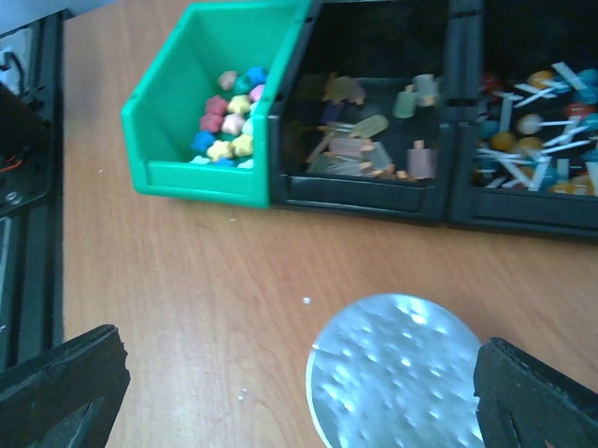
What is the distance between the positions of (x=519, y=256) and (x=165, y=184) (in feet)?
0.869

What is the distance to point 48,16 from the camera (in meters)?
0.564

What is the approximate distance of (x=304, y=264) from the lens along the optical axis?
0.272 metres

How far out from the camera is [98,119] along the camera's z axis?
409mm

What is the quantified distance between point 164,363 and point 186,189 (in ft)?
0.426

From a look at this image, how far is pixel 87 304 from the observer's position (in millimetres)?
291

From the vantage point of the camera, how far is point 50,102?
434mm

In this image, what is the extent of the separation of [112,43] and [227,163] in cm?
32.1

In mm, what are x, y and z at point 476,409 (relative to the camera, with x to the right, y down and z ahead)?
(74, 78, 152)

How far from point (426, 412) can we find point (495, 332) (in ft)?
0.317

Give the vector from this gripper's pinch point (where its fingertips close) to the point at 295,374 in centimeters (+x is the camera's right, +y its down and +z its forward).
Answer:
(-0.4, 6.4, 14.0)

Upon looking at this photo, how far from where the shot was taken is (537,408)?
2.70 inches

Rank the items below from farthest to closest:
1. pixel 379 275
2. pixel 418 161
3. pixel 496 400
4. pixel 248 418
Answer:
pixel 418 161, pixel 379 275, pixel 248 418, pixel 496 400

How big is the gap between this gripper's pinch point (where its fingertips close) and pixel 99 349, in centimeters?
4.8

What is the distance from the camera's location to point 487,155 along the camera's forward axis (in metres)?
0.265

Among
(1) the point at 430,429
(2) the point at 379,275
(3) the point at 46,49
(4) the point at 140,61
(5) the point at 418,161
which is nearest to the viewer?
(1) the point at 430,429

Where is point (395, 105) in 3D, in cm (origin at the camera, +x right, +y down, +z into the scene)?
(8.6, -10.6, 32.8)

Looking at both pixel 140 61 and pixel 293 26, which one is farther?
pixel 140 61

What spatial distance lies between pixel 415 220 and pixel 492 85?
0.157 m

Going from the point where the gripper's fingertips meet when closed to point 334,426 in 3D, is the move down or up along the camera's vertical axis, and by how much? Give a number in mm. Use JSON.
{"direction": "down", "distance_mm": 55}

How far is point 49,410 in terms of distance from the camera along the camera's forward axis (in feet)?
0.217

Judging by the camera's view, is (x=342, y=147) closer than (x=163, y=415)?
No

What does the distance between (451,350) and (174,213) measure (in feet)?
0.809

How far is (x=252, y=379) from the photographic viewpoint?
239 mm

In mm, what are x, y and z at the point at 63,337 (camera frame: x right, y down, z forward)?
(-184, 89, 281)

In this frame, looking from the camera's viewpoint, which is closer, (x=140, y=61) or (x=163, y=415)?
(x=163, y=415)

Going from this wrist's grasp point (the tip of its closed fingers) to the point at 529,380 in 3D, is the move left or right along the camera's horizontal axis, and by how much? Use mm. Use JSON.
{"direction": "right", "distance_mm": 44}
